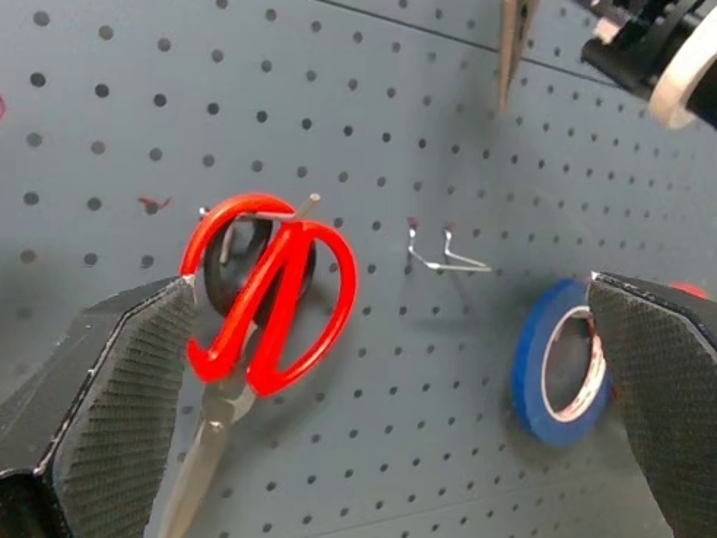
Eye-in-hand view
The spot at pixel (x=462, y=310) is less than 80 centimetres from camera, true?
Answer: Yep
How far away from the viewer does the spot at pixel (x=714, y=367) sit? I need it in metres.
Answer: 0.073
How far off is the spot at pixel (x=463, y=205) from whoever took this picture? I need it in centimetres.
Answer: 36.8
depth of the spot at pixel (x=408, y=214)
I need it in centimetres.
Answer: 34.7
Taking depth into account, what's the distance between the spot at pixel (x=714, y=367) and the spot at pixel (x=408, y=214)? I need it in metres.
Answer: 0.278
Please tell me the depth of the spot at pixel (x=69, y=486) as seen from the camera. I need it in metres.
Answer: 0.062
